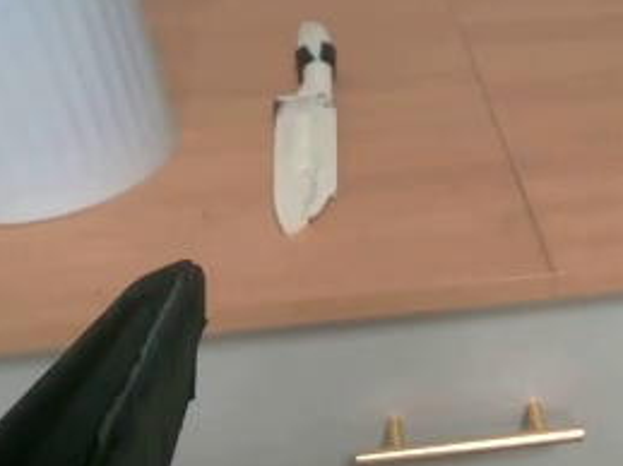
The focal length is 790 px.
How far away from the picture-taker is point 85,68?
1.344 ft

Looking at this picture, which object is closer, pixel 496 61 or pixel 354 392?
pixel 354 392

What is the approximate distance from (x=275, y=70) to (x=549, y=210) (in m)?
0.229

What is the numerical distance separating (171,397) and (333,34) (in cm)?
49.7

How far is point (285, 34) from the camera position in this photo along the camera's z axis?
58.8cm

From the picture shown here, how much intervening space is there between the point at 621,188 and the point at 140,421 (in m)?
0.349

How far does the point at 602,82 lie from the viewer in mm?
491

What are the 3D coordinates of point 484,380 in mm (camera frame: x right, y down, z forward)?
(89, 78, 404)

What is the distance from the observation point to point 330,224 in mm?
401

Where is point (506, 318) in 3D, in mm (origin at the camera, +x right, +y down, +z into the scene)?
(93, 42, 375)

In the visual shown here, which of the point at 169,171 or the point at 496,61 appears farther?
the point at 496,61

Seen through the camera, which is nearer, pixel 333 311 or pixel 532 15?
pixel 333 311

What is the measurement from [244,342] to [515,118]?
0.209 metres

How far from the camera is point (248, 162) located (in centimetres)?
45.7

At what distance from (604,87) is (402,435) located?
24.9 cm

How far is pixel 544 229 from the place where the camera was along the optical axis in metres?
0.377

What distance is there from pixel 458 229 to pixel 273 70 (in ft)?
0.696

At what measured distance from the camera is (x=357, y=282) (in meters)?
0.362

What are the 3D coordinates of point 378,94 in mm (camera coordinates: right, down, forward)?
(41, -85, 504)

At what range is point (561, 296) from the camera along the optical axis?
35.4cm

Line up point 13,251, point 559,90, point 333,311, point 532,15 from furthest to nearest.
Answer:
point 532,15
point 559,90
point 13,251
point 333,311

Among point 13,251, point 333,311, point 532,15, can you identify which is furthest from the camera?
point 532,15

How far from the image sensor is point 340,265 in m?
0.373
